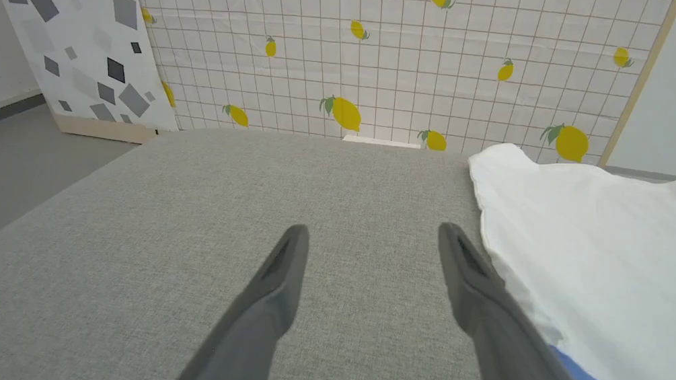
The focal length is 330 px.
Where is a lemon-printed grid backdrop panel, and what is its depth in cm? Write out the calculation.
Pixel: (401, 49)
Opposite edges: (160, 72), (639, 72)
Size in the image = 639 − 160 = 479 px
Real size ≈ 125.7 cm
Distance = focal length × real size / size in the image = 330 × 125.7 / 479 = 86.6 cm
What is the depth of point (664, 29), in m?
0.66
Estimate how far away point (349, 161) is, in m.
0.38
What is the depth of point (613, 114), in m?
0.77
